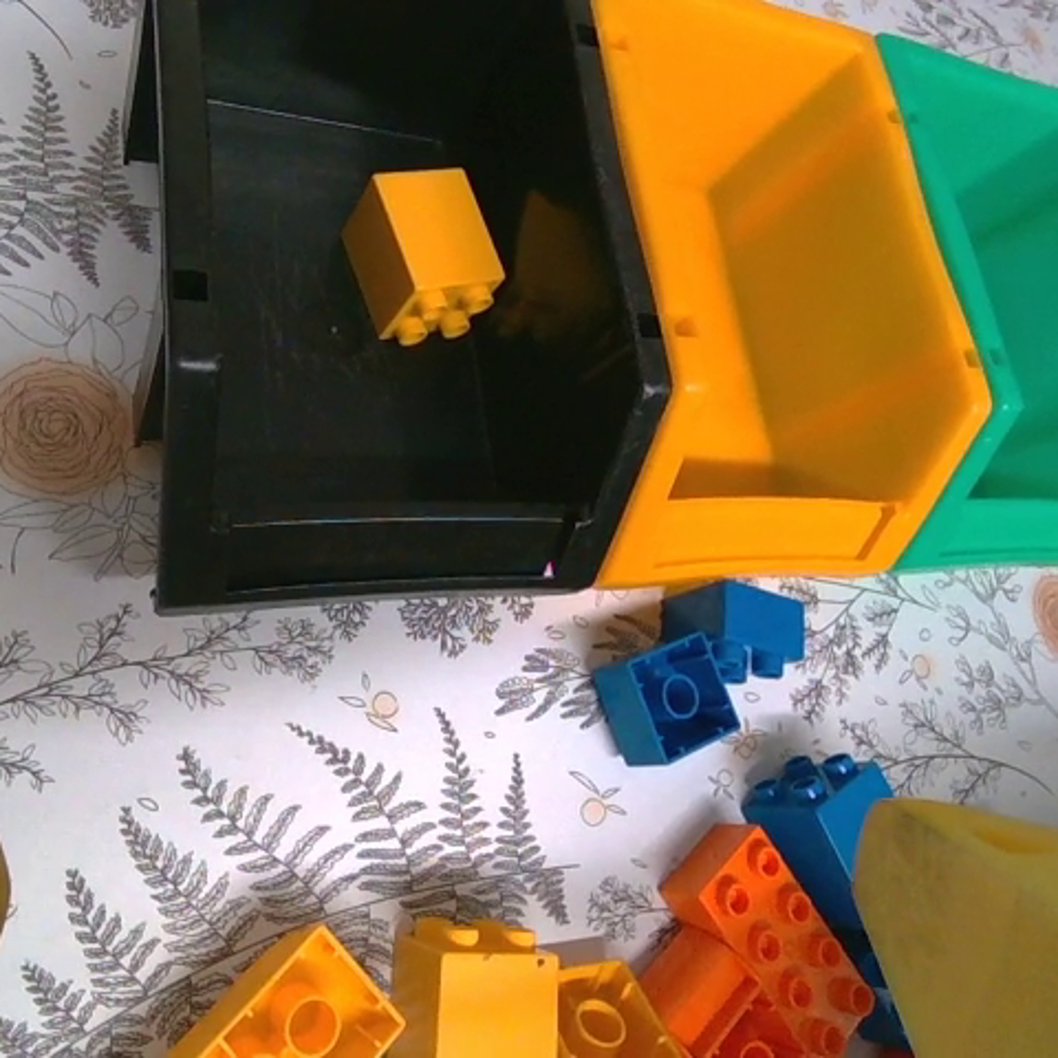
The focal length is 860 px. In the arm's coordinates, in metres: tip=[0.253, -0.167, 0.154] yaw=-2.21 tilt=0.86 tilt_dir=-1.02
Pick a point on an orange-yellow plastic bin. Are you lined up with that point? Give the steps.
Orange-yellow plastic bin: at (829, 406)
Spot straight below the gripper: (205, 834)
Offset right in the image: about 0.201 m
Offset up in the image: about 0.140 m
Image right, in the arm's axes = (cos(yaw), sin(yaw)) = (cos(-2.21), sin(-2.21)) = (-0.597, -0.803)
Image up, in the arm's axes = (-sin(yaw), cos(yaw)) = (0.803, -0.597)
Move = offset right * image right + offset up * image up = 0.201 * (-0.597, -0.803) + 0.140 * (0.803, -0.597) = (-0.008, -0.245) m
Goal = tip + move = (0.253, -0.167) + (-0.008, -0.245) = (0.245, -0.412) m
Distance to move = sqrt((-0.008)^2 + (-0.245)^2) = 0.245 m
Lined up (within 0.02 m)? 0.245 >= 0.02, so no
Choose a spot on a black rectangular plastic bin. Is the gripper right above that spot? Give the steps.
Black rectangular plastic bin: at (344, 461)
Spot straight below the gripper: (205, 834)
Offset right in the image: about 0.033 m
Offset up in the image: about 0.104 m
Image right, in the arm's axes = (cos(yaw), sin(yaw)) = (cos(-2.21), sin(-2.21)) = (-0.597, -0.803)
Image up, in the arm's axes = (-sin(yaw), cos(yaw)) = (0.803, -0.597)
Move = offset right * image right + offset up * image up = 0.033 * (-0.597, -0.803) + 0.104 * (0.803, -0.597) = (0.064, -0.089) m
Goal = tip + move = (0.253, -0.167) + (0.064, -0.089) = (0.317, -0.256) m
Distance to move = sqrt(0.064^2 + (-0.089)^2) = 0.110 m
Lined up (within 0.02 m)? 0.110 >= 0.02, so no
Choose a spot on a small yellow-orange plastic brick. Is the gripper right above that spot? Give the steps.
Small yellow-orange plastic brick: at (422, 254)
Spot straight below the gripper: (205, 834)
Offset right in the image: about 0.045 m
Offset up in the image: about 0.158 m
Image right, in the arm's axes = (cos(yaw), sin(yaw)) = (cos(-2.21), sin(-2.21)) = (-0.597, -0.803)
Image up, in the arm's axes = (-sin(yaw), cos(yaw)) = (0.803, -0.597)
Move = offset right * image right + offset up * image up = 0.045 * (-0.597, -0.803) + 0.158 * (0.803, -0.597) = (0.100, -0.130) m
Goal = tip + move = (0.253, -0.167) + (0.100, -0.130) = (0.353, -0.297) m
Distance to move = sqrt(0.100^2 + (-0.130)^2) = 0.164 m
Lined up (within 0.02 m)? 0.164 >= 0.02, so no
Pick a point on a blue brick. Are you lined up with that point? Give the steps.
Blue brick: at (666, 706)
Spot straight below the gripper: (205, 834)
Offset right in the image: about 0.128 m
Offset up in the image: about 0.034 m
Image right, in the arm's axes = (cos(yaw), sin(yaw)) = (cos(-2.21), sin(-2.21)) = (-0.597, -0.803)
Image up, in the arm's axes = (-sin(yaw), cos(yaw)) = (0.803, -0.597)
Move = offset right * image right + offset up * image up = 0.128 * (-0.597, -0.803) + 0.034 * (0.803, -0.597) = (-0.049, -0.123) m
Goal = tip + move = (0.253, -0.167) + (-0.049, -0.123) = (0.204, -0.290) m
Distance to move = sqrt((-0.049)^2 + (-0.123)^2) = 0.132 m
Lined up (within 0.02 m)? 0.132 >= 0.02, so no
